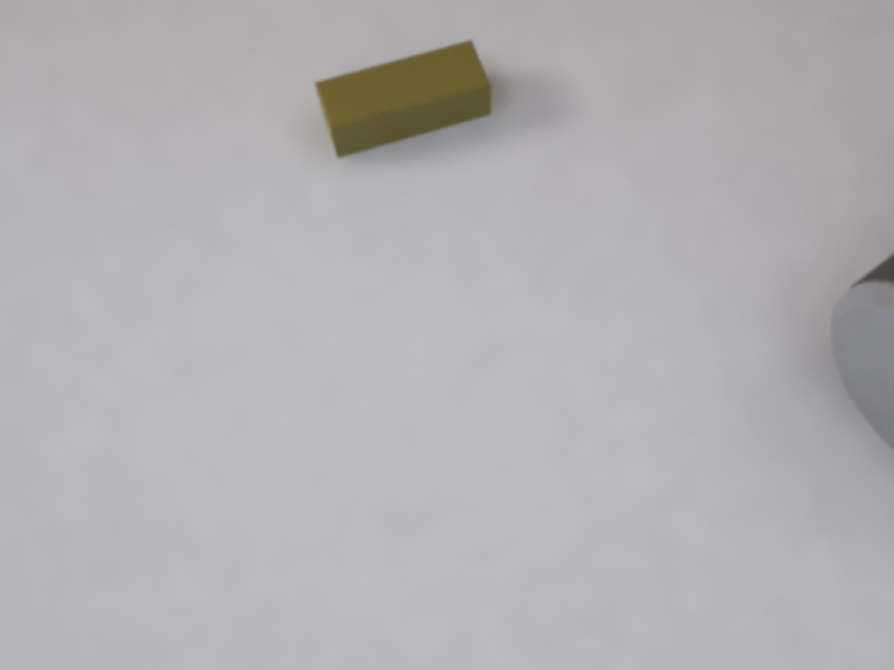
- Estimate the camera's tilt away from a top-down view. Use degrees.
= 25
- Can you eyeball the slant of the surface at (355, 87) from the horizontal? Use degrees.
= 0
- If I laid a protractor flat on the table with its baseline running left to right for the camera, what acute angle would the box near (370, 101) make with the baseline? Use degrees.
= 18
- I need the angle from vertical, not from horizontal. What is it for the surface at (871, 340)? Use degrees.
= 0
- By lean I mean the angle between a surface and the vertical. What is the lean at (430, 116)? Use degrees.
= 0
